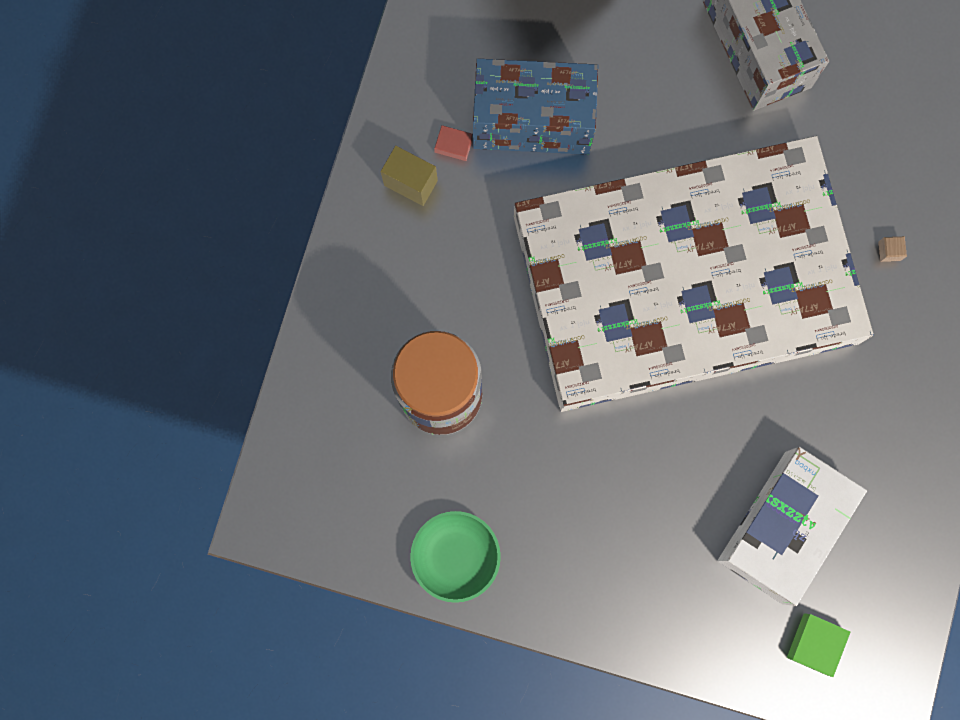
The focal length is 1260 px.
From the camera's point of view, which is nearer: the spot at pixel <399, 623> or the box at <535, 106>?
the box at <535, 106>
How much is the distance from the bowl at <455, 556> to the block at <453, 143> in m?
0.43 metres
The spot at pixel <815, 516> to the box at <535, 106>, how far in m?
0.48 metres
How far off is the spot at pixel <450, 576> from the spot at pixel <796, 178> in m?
0.53 metres
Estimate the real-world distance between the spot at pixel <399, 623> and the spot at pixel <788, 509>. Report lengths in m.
0.82 metres
